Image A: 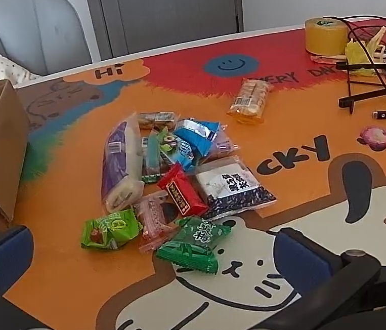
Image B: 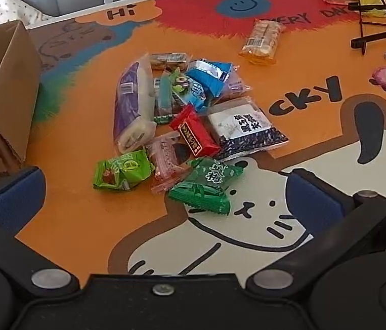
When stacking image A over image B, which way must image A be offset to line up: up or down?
up

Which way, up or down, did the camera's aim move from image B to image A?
up

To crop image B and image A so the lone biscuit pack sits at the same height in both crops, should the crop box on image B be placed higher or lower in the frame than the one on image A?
higher

